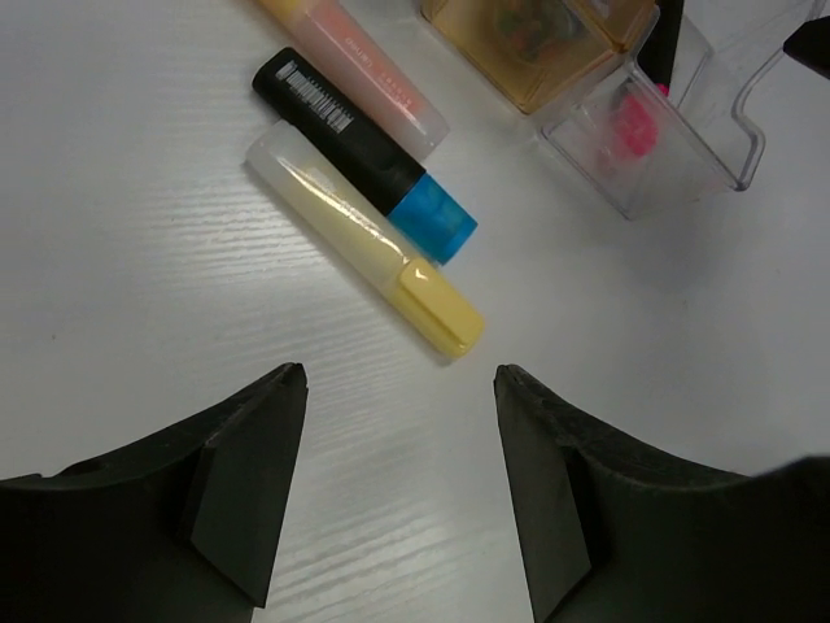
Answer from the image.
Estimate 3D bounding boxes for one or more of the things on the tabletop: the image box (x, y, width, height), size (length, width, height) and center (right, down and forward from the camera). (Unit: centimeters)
- yellow highlighter: [246, 121, 238, 237]; [11.3, 2.2, 1.7]; [-1.8, -2.6, 20.3] cm

